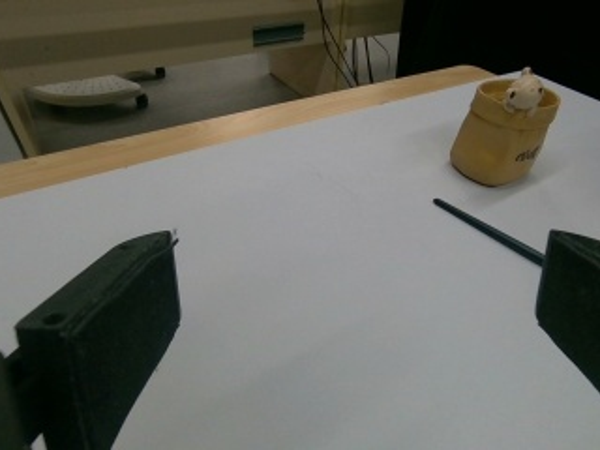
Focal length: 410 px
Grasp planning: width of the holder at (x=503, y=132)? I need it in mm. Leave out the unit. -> 72
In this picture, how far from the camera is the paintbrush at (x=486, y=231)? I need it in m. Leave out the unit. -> 0.329
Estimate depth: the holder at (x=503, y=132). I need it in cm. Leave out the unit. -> 35.0
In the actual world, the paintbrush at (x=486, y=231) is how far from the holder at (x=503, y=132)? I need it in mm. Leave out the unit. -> 91
